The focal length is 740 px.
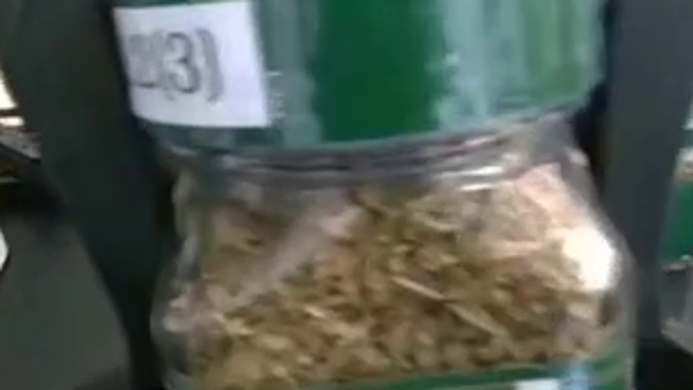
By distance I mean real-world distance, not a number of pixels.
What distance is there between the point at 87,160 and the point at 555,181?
0.155ft

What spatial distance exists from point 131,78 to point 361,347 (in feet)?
0.111

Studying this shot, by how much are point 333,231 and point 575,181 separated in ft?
0.080

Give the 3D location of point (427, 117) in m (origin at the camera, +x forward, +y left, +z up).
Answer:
(0.062, -0.007, 0.006)

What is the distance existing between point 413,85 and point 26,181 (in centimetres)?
55.6

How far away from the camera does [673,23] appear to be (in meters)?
0.075

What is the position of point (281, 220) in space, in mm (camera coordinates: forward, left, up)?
(69, 6, -2)

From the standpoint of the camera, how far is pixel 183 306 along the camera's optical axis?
7.2 centimetres

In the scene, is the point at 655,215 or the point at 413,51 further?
the point at 655,215

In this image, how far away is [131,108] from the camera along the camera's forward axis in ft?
0.249

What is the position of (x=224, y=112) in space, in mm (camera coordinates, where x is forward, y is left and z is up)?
(65, 11, 7)

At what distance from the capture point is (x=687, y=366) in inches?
3.69

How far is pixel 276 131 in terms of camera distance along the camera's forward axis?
6.4cm

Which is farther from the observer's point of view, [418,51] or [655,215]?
[655,215]

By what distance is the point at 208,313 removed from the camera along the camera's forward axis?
7.1 centimetres

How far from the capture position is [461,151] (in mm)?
65

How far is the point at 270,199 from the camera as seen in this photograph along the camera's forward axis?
0.226ft

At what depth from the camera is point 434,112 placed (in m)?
0.062
